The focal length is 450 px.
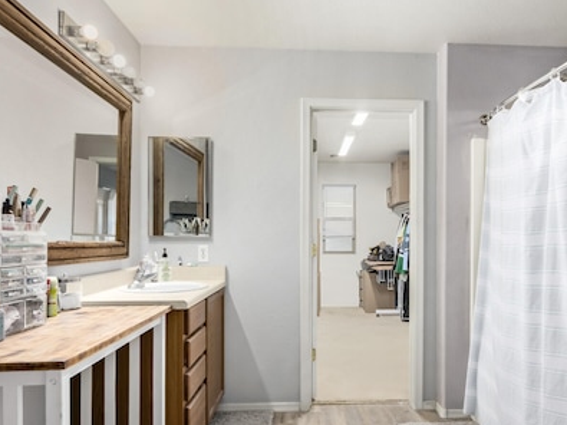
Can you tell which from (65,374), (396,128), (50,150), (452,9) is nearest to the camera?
(65,374)

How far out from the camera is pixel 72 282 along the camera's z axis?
2.03 m

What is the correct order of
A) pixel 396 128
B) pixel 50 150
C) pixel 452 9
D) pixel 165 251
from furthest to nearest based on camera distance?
pixel 396 128 → pixel 165 251 → pixel 452 9 → pixel 50 150

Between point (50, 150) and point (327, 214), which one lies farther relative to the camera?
point (327, 214)

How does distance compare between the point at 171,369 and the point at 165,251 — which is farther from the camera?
the point at 165,251

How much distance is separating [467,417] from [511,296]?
104cm

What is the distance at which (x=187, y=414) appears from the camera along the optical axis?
84.3 inches

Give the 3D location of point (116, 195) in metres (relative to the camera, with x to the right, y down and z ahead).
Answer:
(-0.94, -0.09, 2.69)

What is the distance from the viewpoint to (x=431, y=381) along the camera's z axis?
2906 millimetres

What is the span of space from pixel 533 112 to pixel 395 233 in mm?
5237

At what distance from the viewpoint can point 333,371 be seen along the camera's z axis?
3.84 metres

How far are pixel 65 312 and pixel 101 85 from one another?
3.89 ft

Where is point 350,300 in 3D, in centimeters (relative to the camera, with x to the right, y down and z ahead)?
(111, 144, 719)

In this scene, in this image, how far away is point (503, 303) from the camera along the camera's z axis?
2254mm

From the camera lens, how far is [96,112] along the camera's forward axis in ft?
8.13

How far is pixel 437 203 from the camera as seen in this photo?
2.94 m

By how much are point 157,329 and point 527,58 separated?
108 inches

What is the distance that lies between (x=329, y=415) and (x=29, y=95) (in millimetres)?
2396

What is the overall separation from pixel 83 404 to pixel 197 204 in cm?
138

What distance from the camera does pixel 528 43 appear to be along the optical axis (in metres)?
2.80

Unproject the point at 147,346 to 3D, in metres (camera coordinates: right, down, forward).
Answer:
(-0.60, 0.60, 2.04)

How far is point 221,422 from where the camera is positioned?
2782mm

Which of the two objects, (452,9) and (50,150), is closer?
(50,150)
